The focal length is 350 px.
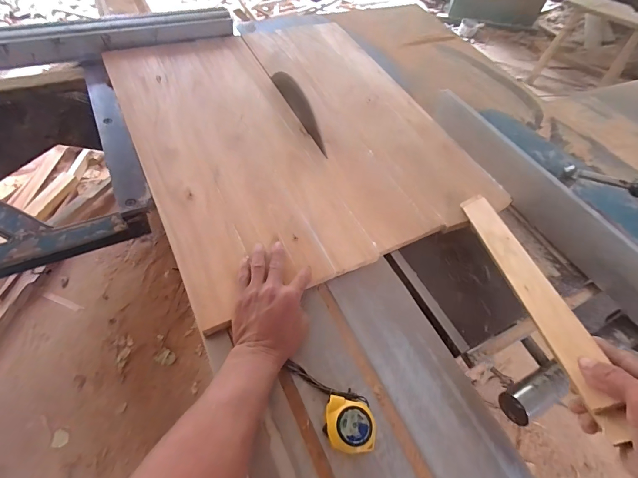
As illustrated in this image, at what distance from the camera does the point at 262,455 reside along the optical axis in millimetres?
402

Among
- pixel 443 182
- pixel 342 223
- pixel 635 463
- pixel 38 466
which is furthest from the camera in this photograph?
pixel 38 466

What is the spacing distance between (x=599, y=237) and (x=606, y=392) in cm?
33.0

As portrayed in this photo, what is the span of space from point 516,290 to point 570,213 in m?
0.24

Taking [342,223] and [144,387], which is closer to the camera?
[342,223]

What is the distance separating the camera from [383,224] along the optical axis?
59.3 cm

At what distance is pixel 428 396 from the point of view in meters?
0.46

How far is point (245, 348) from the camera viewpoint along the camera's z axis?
0.43m

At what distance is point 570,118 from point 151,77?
1012mm

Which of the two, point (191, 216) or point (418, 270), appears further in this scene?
point (418, 270)

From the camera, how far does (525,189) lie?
2.126 ft

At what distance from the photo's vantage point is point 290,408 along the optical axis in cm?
43.2

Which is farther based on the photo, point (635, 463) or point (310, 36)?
point (310, 36)

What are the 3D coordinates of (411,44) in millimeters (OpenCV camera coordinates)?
(277, -583, 1041)

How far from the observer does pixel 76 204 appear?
165.4cm

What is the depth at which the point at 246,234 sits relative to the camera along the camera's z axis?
1.793ft

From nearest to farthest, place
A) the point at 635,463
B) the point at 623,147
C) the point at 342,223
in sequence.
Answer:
1. the point at 635,463
2. the point at 342,223
3. the point at 623,147

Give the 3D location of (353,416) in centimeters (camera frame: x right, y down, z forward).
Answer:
(4.0, 20.5, 40.4)

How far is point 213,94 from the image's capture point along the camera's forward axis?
0.74m

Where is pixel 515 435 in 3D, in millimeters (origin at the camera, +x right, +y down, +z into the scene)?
(685, 685, 1213)

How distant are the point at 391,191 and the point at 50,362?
1406 mm

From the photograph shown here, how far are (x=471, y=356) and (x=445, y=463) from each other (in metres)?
0.15

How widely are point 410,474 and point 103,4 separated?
1.45 meters
